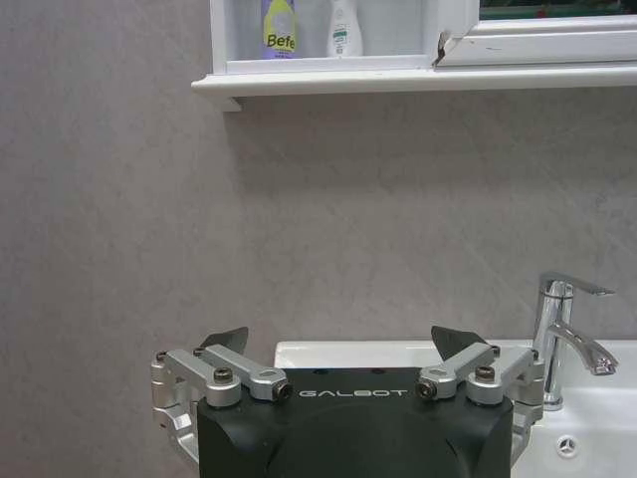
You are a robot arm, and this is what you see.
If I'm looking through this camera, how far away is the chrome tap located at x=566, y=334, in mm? 484 mm.
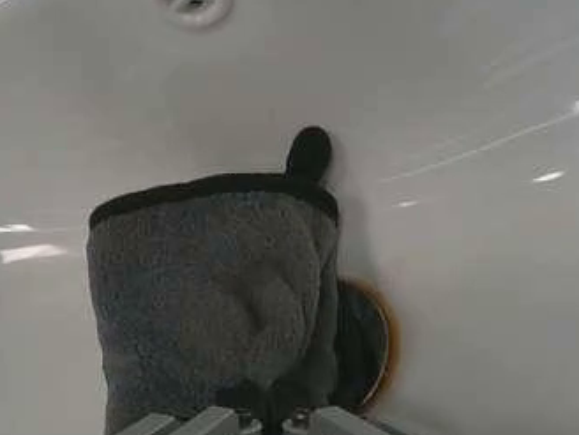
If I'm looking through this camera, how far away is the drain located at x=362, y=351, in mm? 235 mm.
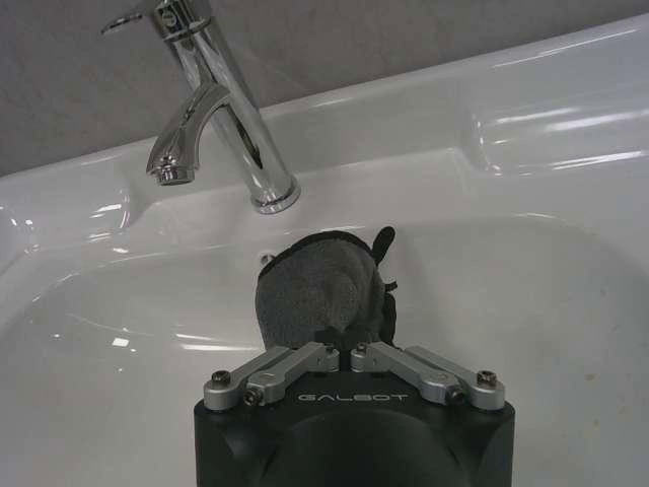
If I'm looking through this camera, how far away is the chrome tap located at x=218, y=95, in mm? 304 mm.
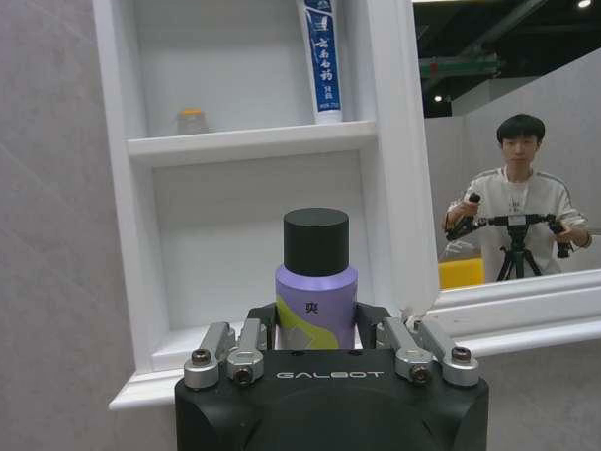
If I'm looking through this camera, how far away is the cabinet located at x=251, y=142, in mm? 402 mm.
